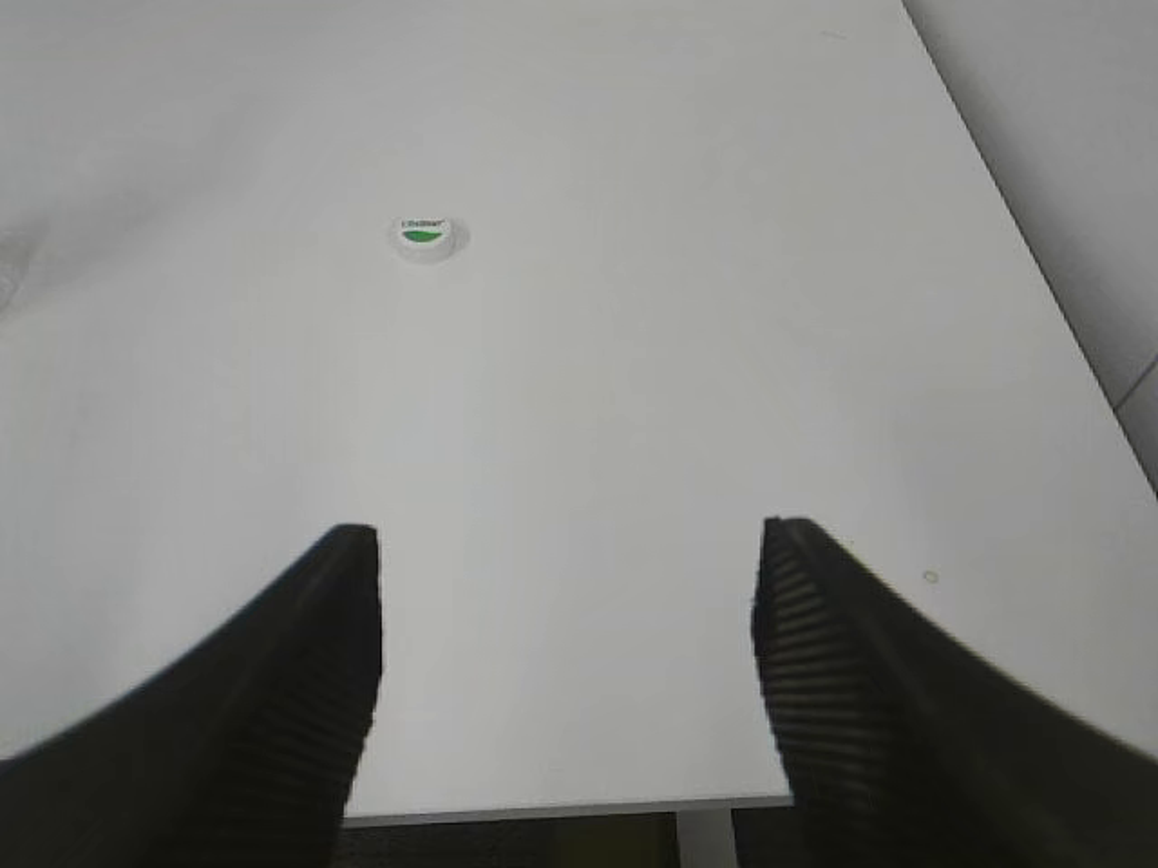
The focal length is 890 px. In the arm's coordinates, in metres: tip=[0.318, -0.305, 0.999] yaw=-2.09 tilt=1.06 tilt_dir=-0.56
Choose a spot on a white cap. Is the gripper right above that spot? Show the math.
White cap: pixel (424, 239)
Where the gripper would land: below the image
Gap right in the image ≈ -0.058 m
Gap up in the image ≈ 0.302 m
Image right, in the arm's axes = (cos(yaw), sin(yaw)) = (cos(-2.09), sin(-2.09)) = (-0.496, -0.868)
Image up, in the arm's axes = (-sin(yaw), cos(yaw)) = (0.868, -0.496)
Move = gap right * image right + gap up * image up = -0.058 * (-0.496, -0.868) + 0.302 * (0.868, -0.496) = (0.291, -0.099) m
Target = tip + move = (0.318, -0.305) + (0.291, -0.099) = (0.609, -0.404) m
Distance to move = sqrt(0.291^2 + (-0.099)^2) = 0.307 m
Lined up (within 0.02 m)? 0.307 >= 0.02, so no
